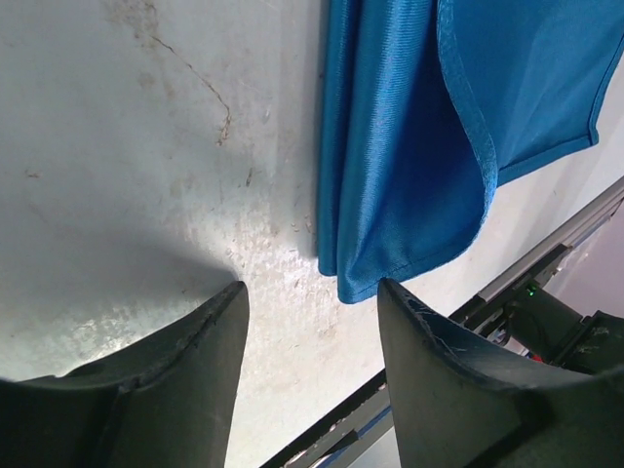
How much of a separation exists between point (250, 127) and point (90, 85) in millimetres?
42

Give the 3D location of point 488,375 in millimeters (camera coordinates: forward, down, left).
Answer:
(63, 21, -27)

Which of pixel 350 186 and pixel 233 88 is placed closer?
pixel 233 88

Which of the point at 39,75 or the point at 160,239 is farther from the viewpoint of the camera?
the point at 160,239

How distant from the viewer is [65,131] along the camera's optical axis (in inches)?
3.37

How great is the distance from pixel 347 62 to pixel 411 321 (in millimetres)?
73

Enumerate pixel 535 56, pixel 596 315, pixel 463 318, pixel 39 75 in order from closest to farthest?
pixel 39 75
pixel 535 56
pixel 463 318
pixel 596 315

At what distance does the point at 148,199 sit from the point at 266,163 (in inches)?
1.44

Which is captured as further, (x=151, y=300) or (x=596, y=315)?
(x=596, y=315)

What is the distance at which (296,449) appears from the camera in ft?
0.97

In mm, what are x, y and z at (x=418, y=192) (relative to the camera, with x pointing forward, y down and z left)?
(163, -16, -41)

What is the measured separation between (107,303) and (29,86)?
2.44 inches

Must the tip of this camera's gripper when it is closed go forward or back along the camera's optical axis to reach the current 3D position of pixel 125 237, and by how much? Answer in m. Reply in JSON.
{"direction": "back", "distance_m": 0.040}

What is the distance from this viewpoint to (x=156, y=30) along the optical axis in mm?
86

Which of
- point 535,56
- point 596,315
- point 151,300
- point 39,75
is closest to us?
point 39,75

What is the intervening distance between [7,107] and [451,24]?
0.403ft

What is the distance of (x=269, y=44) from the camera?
10.5 centimetres

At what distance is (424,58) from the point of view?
128 mm

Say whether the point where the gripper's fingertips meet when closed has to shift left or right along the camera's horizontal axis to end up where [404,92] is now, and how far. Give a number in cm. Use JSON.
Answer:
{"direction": "right", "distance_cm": 3.0}

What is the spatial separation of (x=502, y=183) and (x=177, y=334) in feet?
0.69

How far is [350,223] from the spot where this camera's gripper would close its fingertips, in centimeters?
2.7

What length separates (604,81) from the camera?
0.26 m

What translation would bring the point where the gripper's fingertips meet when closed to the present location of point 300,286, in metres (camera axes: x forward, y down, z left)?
(0.029, 0.004, 0.003)

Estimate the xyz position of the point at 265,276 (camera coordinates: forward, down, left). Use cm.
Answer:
(15.8, 1.6, 1.7)

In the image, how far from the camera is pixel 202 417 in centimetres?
9.2

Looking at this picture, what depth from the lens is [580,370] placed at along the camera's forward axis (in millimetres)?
389

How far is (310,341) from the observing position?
0.21 m
